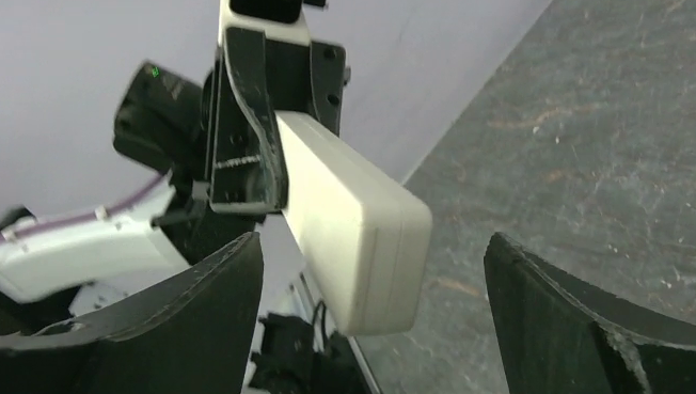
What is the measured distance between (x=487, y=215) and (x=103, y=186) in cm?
57.5

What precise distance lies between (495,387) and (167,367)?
16.94 inches

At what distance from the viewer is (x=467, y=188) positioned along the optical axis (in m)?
0.65

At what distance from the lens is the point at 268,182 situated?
19.1cm

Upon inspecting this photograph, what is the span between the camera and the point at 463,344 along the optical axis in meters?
0.50

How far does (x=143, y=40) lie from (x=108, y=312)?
0.68m

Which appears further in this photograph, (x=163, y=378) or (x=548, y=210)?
(x=548, y=210)

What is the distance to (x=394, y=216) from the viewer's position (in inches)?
4.11

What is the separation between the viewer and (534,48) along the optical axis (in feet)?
2.32

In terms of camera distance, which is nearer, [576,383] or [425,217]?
[576,383]

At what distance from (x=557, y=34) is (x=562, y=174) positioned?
0.28m

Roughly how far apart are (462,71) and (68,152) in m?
0.66

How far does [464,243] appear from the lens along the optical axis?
23.22 inches

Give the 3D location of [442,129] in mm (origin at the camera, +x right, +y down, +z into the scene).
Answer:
(165, -117, 790)

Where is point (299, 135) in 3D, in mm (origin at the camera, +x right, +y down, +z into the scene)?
(-18, -24, 178)

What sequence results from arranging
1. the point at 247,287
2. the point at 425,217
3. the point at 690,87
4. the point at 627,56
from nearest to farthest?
the point at 425,217 → the point at 247,287 → the point at 690,87 → the point at 627,56

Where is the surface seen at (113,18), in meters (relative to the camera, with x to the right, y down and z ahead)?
(-0.324, -0.248, 0.656)

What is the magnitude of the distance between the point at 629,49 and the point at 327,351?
22.25 inches

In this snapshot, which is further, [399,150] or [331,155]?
[399,150]

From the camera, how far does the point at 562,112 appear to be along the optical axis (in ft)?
1.91

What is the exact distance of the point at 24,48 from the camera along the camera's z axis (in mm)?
642

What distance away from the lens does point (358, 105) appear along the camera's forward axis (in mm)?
801

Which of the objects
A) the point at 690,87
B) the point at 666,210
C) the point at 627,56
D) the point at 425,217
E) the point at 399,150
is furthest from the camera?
the point at 399,150
